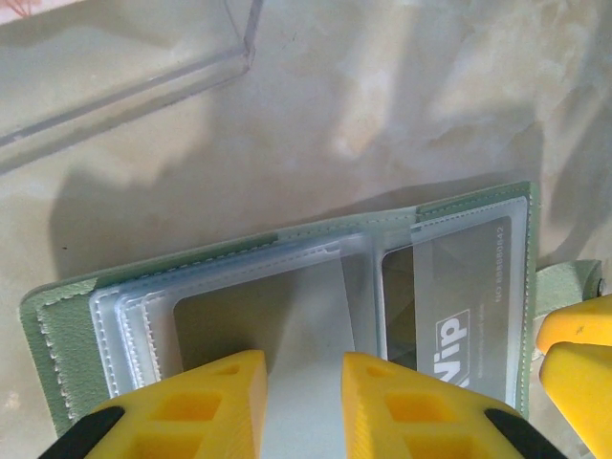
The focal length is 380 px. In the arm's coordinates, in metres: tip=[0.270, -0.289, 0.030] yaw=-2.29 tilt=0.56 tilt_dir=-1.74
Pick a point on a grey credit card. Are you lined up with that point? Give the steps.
Grey credit card: pixel (462, 267)
Spot straight below the gripper: (290, 357)
Error right in the image: about 0.059 m
Error up in the image: about 0.018 m
Image right, in the arm's axes = (cos(yaw), sin(yaw)) = (cos(-2.29), sin(-2.29)) = (-0.659, -0.752)
Image up, in the arm's axes = (-sin(yaw), cos(yaw)) = (0.752, -0.659)
Move = error right * image right + error up * image up = 0.059 * (-0.659, -0.752) + 0.018 * (0.752, -0.659) = (-0.025, -0.056) m
New position = tip + move = (0.270, -0.289) + (-0.025, -0.056) = (0.245, -0.345) m
Distance to move = sqrt((-0.025)^2 + (-0.056)^2) = 0.061 m
Lined up (within 0.02 m)? 0.061 >= 0.02, so no
